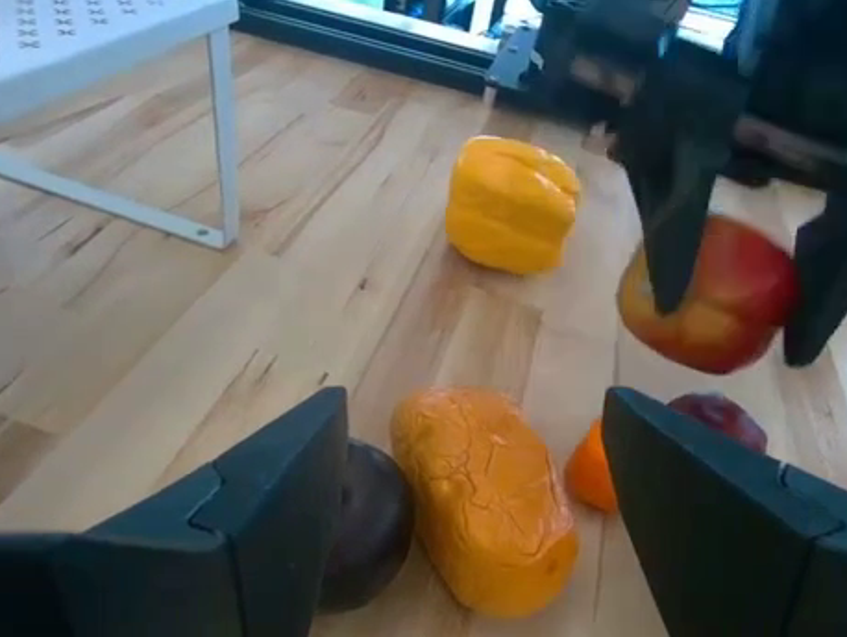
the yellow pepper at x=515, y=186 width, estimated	7.3 centimeters
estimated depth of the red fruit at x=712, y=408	25.4 centimeters
